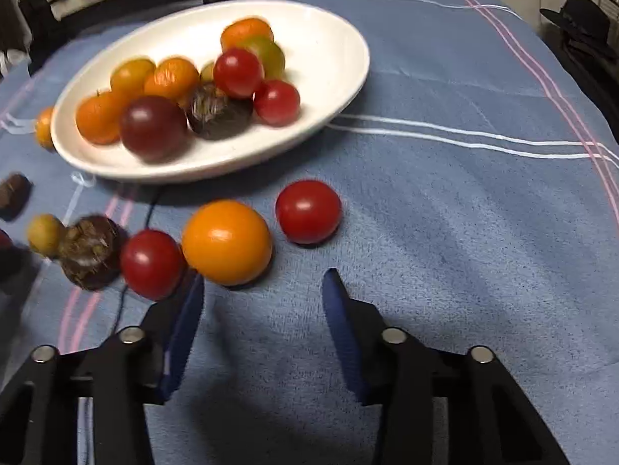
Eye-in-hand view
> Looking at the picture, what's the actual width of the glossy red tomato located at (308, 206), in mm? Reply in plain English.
The width across the glossy red tomato located at (308, 206) works out to 29 millimetres.
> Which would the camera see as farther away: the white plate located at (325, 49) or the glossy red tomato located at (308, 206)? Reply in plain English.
Checking the white plate located at (325, 49) against the glossy red tomato located at (308, 206), the farther from the camera turns out to be the white plate.
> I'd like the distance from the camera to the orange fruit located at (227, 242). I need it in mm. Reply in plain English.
Seen from the camera, the orange fruit located at (227, 242) lies at a depth of 121 millimetres.
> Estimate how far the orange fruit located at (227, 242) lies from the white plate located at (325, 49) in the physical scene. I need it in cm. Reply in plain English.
The white plate located at (325, 49) and the orange fruit located at (227, 242) are 19.4 centimetres apart.
